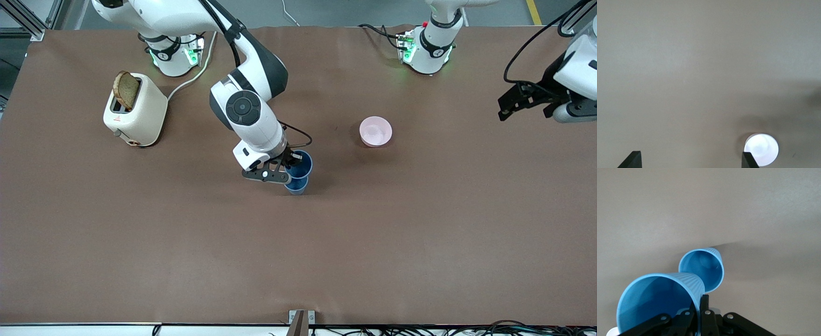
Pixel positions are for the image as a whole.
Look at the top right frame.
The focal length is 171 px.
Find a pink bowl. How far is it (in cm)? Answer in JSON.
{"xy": [761, 149], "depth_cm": 60.8}
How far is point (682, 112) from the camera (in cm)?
62.6
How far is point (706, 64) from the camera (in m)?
0.599
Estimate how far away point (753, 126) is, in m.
0.616
